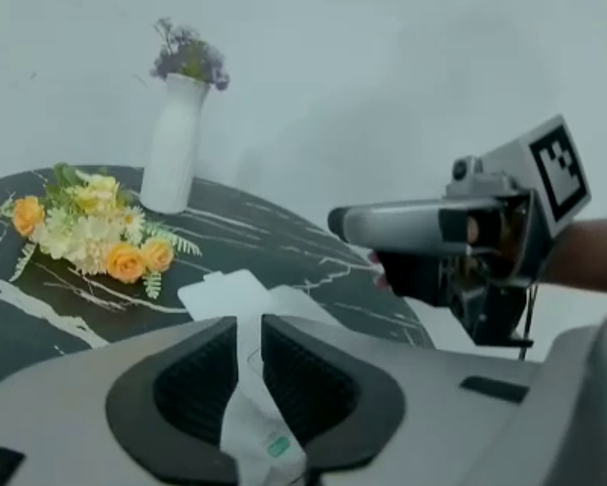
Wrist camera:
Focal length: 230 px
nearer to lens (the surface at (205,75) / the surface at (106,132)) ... surface at (205,75)
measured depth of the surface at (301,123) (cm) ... 61.9
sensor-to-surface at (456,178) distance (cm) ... 18.2
